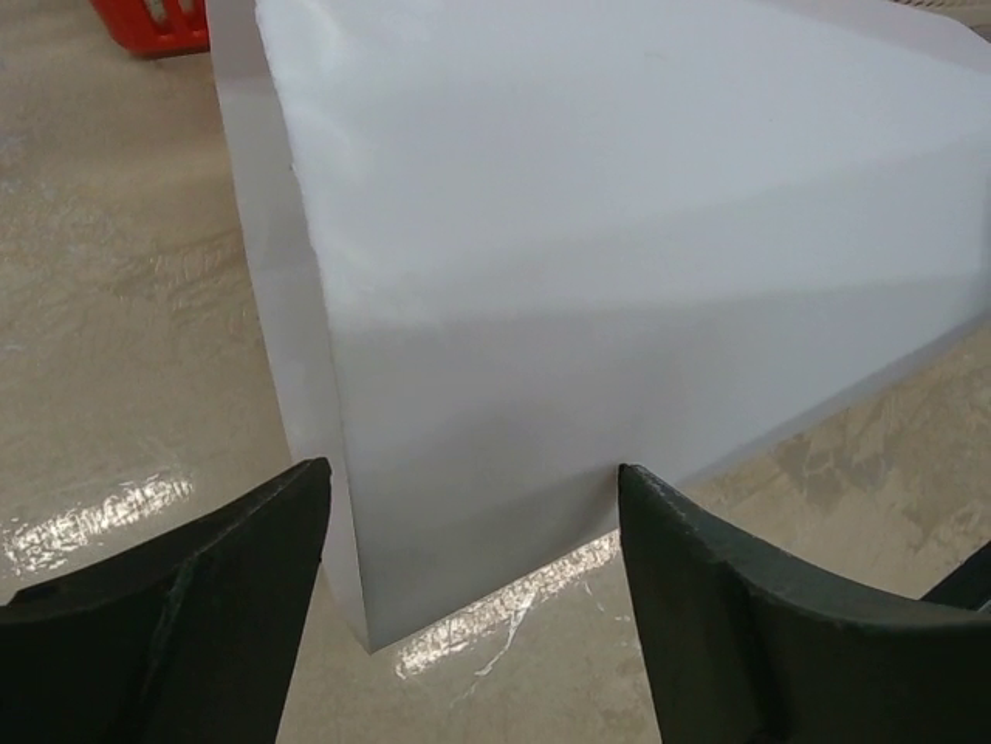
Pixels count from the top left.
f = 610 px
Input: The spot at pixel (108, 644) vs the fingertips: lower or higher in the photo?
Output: Lower
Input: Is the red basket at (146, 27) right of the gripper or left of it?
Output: Left
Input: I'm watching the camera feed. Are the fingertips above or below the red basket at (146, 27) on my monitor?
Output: Below
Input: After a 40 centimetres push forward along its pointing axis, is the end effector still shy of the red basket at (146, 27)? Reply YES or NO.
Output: NO
